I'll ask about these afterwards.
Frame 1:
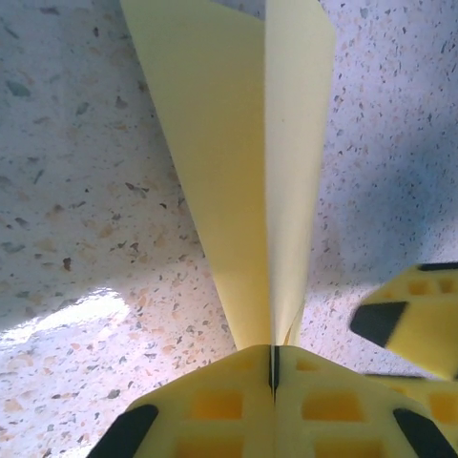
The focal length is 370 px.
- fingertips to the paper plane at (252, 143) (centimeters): 6.3
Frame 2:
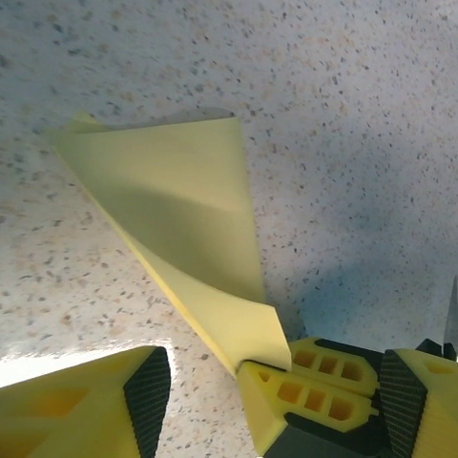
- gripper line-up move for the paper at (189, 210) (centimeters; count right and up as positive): -3.9, +0.5
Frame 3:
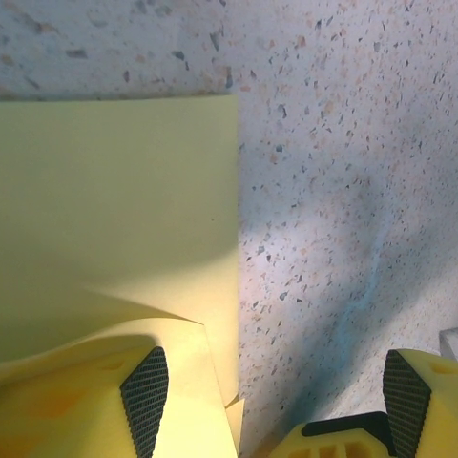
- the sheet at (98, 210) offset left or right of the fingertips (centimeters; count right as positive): -3.5
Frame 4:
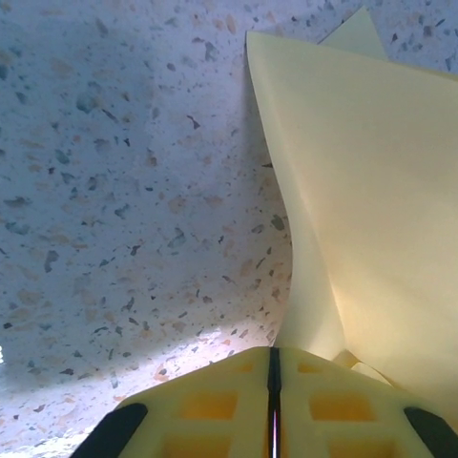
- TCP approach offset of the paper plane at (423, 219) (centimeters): 1.5
